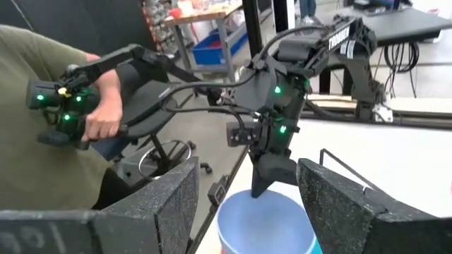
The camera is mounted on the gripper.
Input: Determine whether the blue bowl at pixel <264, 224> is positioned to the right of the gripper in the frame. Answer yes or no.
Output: yes
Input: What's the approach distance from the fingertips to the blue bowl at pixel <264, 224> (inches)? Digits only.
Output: 9
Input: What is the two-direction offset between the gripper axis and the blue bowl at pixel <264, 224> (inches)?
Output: right: 2, down: 10
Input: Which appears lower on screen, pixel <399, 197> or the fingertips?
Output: pixel <399, 197>
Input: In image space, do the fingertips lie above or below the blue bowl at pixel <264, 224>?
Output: above
